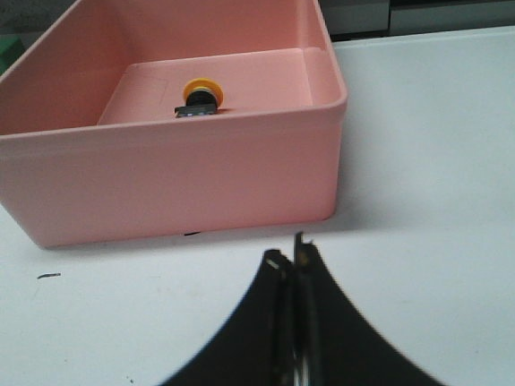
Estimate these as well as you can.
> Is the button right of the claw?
No.
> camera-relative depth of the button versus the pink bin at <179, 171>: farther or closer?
Farther.
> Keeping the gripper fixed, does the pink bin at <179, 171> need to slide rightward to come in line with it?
Yes.
